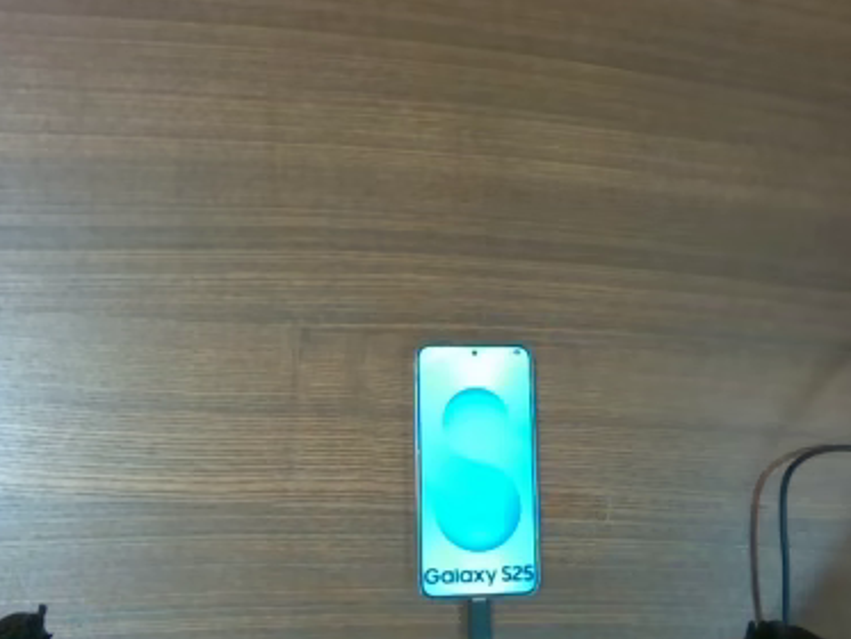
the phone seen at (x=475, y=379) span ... 14 centimeters.
